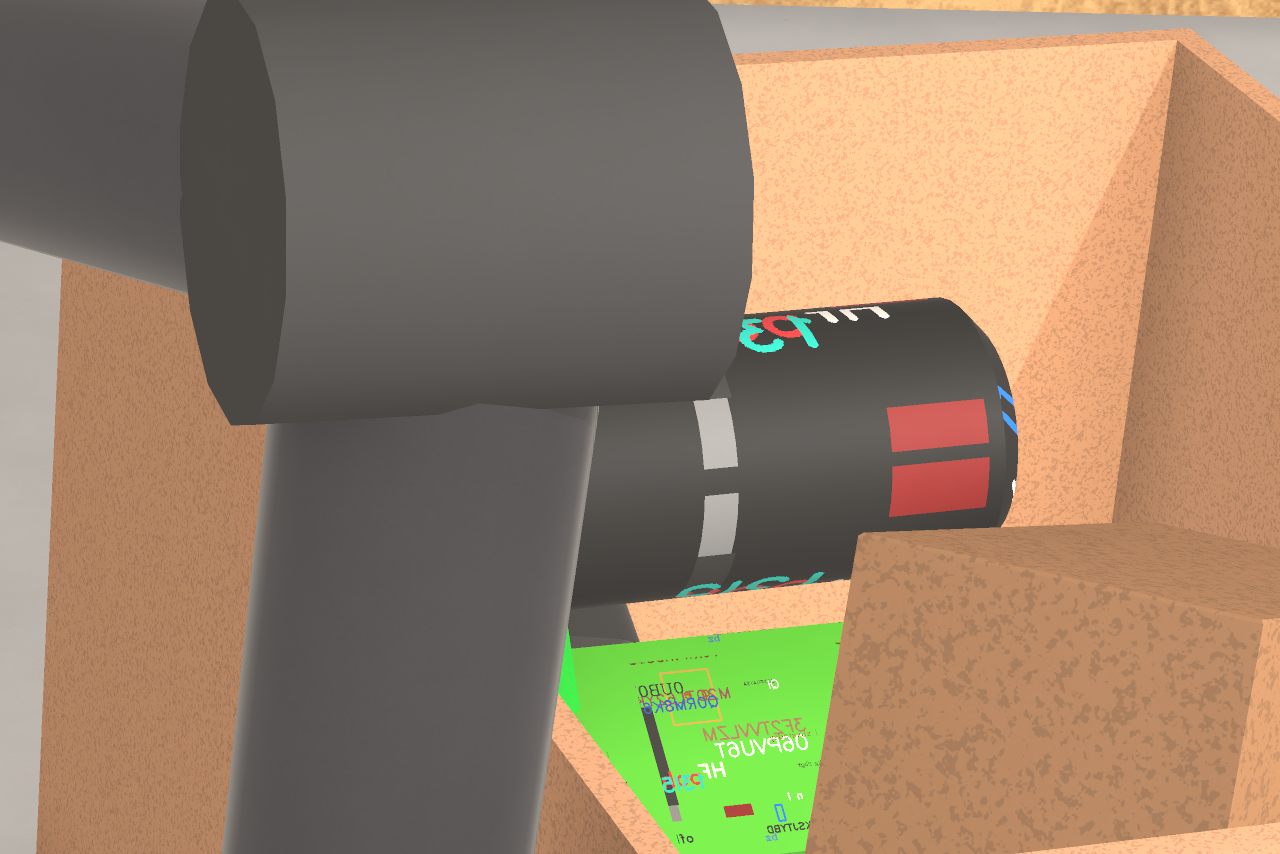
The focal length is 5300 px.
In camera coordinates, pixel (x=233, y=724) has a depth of 1179 mm.
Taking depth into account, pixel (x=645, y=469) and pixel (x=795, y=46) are 796 mm apart.
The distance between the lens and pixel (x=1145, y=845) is 969 mm.
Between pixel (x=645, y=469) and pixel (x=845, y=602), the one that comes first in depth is pixel (x=645, y=469).
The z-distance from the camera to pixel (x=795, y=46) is 1974 mm.
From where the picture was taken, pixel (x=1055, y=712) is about 1099 mm away.
